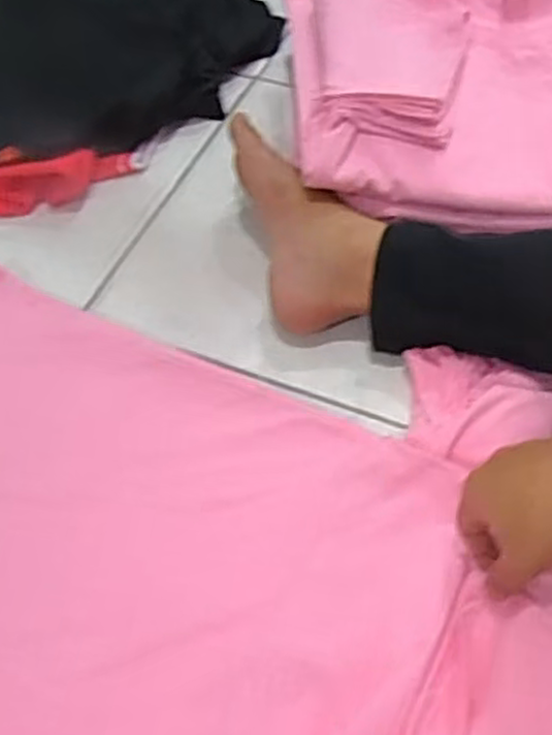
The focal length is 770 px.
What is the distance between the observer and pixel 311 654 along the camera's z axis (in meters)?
0.543

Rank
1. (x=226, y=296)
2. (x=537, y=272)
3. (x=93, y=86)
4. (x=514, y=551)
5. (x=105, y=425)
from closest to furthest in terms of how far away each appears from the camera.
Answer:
(x=514, y=551), (x=537, y=272), (x=105, y=425), (x=226, y=296), (x=93, y=86)

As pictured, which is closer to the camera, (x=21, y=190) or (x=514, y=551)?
(x=514, y=551)

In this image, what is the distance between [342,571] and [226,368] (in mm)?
240

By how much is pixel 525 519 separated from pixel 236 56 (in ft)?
2.450

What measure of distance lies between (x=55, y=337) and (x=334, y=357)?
26.3 cm

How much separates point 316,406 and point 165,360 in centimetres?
14.8

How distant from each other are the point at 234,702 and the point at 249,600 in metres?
0.068

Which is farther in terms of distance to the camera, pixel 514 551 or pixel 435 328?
pixel 435 328

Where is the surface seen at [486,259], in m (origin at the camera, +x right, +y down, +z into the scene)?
(0.177, -0.090, 0.632)

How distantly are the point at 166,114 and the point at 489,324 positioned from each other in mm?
498

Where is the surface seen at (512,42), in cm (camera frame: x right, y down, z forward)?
(25.8, -35.5, 80.7)

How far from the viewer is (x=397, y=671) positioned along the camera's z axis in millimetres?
526

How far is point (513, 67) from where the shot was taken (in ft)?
2.596

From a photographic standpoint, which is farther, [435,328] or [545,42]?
[545,42]

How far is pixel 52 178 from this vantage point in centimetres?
86.7

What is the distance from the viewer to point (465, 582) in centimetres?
54.4

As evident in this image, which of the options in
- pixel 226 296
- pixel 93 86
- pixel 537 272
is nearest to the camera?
pixel 537 272

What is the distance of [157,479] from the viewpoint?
0.653m

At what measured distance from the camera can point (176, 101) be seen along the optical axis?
917 millimetres

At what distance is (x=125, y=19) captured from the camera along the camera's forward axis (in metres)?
0.993

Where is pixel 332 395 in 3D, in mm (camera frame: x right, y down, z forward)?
(52, 25, 705)

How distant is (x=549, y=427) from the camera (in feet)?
2.034
